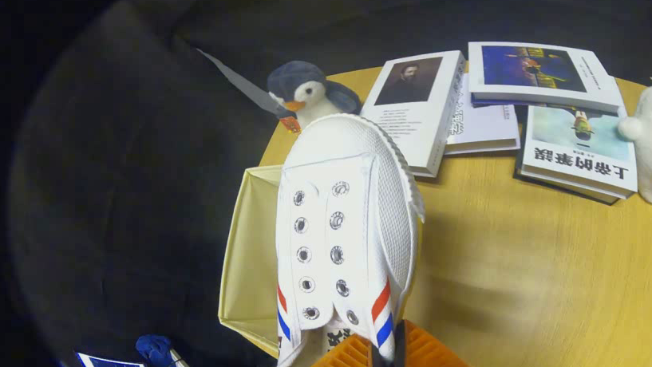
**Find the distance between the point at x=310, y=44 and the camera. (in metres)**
Maybe 0.700 metres.

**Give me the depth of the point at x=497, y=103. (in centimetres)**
I'd say 31.5 centimetres.

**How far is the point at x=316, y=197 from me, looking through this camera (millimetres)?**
Estimated at 129 millimetres.

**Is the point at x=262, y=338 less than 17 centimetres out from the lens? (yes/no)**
no

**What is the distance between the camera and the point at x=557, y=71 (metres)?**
It's about 0.246 metres away.

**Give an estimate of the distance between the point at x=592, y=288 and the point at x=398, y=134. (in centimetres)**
Around 39.1 centimetres, point to point.

